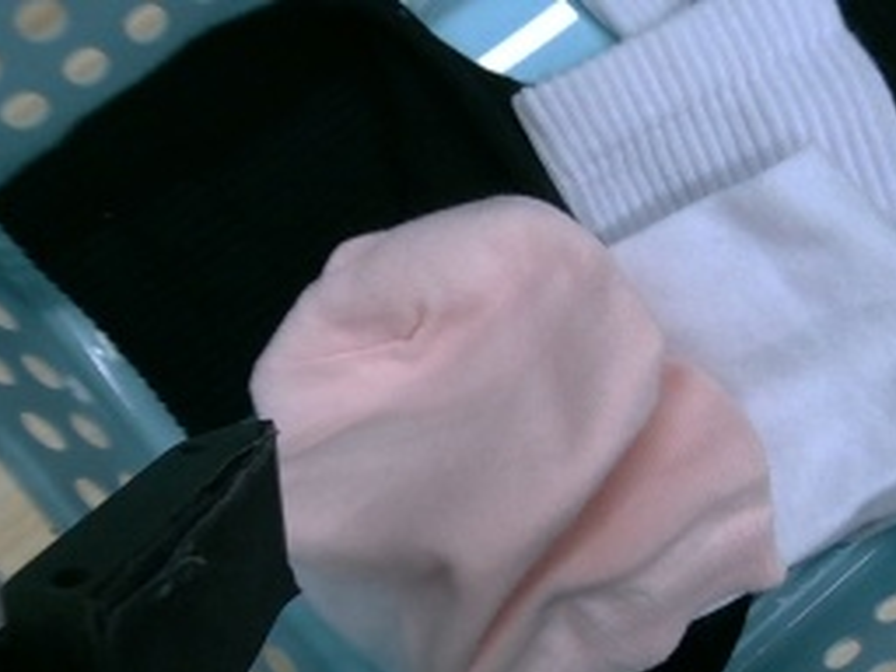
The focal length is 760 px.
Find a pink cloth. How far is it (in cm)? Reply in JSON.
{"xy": [551, 586], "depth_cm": 14.0}
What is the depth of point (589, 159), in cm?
16.5
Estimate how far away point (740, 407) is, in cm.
15.1
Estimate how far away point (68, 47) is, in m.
0.146
